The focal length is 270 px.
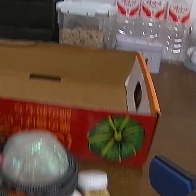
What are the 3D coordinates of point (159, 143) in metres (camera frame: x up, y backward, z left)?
(-0.060, -0.362, -0.083)

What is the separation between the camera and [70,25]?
1.937ft

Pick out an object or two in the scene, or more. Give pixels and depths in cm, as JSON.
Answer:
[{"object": "nut container", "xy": [84, 24], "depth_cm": 58.0}, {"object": "iridescent dome", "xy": [36, 151], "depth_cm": 23.3}]

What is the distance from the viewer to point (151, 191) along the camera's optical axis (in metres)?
0.277

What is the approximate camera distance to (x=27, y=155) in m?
0.232

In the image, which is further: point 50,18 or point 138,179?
point 50,18

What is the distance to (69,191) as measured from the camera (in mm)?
238

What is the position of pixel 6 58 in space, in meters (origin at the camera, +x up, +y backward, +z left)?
(0.075, -0.496, 0.170)

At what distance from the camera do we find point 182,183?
0.108 metres

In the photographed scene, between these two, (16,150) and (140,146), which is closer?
(16,150)

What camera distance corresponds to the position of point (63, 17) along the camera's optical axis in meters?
0.584

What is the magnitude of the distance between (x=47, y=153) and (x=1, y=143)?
0.217 ft

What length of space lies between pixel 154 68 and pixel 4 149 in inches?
17.01

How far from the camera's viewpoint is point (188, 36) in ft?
2.190

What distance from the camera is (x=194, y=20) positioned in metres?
0.657

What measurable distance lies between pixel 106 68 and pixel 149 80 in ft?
0.488

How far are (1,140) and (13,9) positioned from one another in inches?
16.71

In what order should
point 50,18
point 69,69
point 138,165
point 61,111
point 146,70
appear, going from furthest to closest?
point 50,18 → point 69,69 → point 146,70 → point 138,165 → point 61,111
